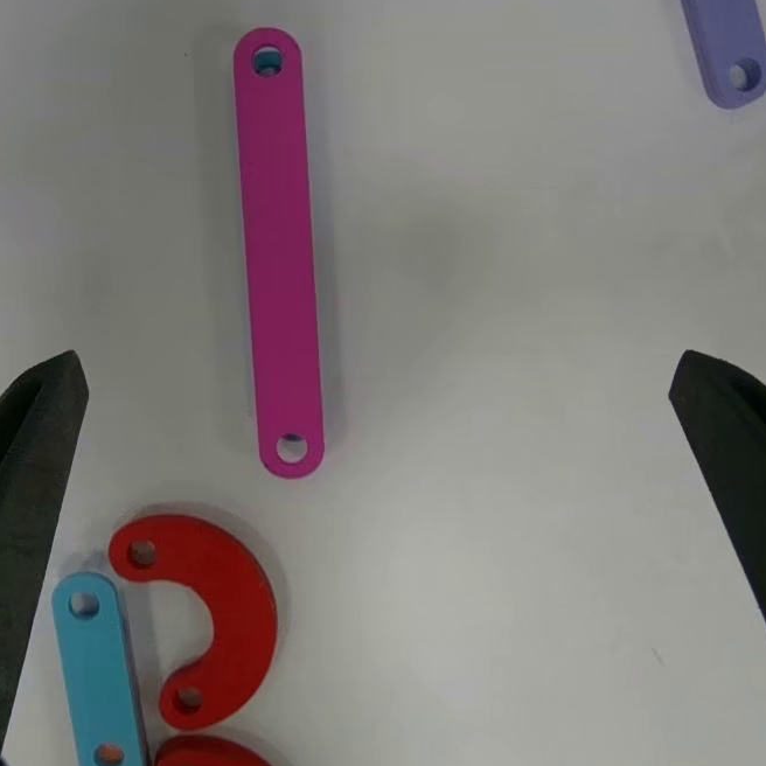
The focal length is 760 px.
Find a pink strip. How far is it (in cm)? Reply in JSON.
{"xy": [269, 91], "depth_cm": 21.6}
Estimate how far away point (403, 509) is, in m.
0.245
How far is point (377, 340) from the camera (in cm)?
23.9
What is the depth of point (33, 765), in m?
0.249
